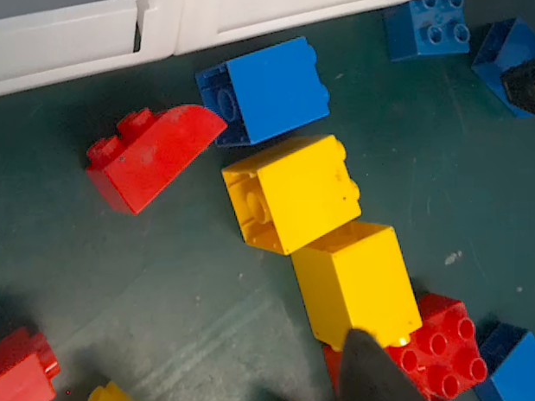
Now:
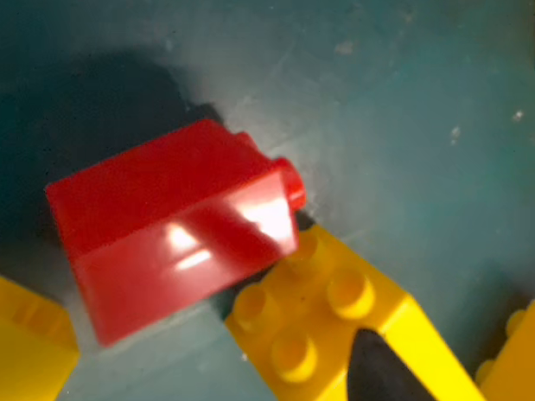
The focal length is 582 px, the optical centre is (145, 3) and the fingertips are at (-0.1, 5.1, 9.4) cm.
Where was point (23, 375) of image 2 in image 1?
out of view
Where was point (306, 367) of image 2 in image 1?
out of view
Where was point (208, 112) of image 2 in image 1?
[25, 323]
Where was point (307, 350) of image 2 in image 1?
out of view
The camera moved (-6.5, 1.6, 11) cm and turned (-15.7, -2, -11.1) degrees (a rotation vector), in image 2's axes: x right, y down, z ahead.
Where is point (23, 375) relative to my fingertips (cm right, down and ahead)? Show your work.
In image 1: out of view, so can't triangulate
Estimated depth: about 10.5 cm
Right of the camera: about -2.2 cm
Down from the camera: about 6.2 cm
Offset = (right, down, depth) - fingertips = (-2.2, 6.2, 10.5) - (-0.1, 5.1, 9.4) = (-2.1, 1.1, 1.1) cm
If I closed now, would that point be between the fingertips? maybe
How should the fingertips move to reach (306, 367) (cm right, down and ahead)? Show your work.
In image 1: out of view, so can't triangulate
Estimated depth: about 11.1 cm
Right of the camera: about 3.1 cm
Down from the camera: about 6.5 cm
Offset = (right, down, depth) - fingertips = (3.1, 6.5, 11.1) - (-0.1, 5.1, 9.4) = (3.2, 1.4, 1.7) cm
If I closed now, would that point be between the fingertips? no
